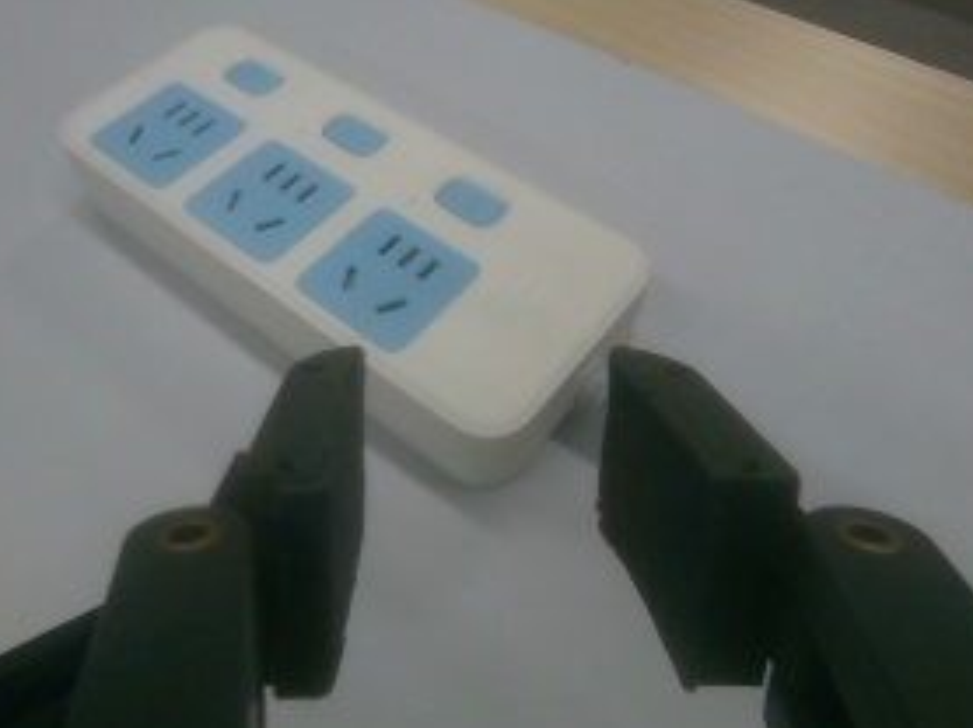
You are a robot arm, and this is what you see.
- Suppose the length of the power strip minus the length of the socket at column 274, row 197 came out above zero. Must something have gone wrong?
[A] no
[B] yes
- A
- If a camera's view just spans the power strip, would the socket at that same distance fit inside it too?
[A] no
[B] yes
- B
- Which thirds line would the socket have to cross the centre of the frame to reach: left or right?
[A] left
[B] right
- B
